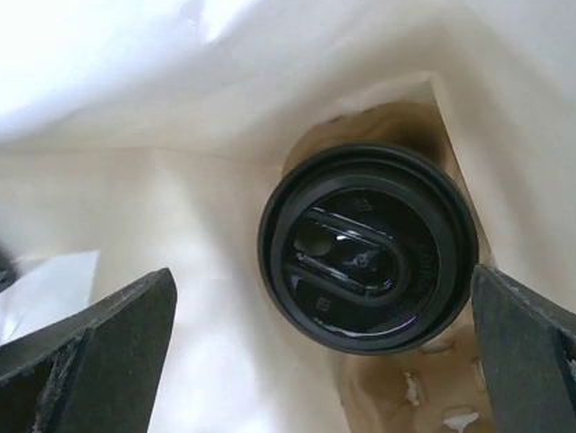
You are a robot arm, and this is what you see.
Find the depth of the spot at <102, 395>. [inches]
~4.1 in

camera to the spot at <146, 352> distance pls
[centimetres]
~12.9 cm

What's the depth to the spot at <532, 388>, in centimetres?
~10.3 cm

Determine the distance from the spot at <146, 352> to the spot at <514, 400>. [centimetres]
~8.4 cm

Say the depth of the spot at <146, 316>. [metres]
~0.130 m

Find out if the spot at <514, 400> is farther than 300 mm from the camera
no

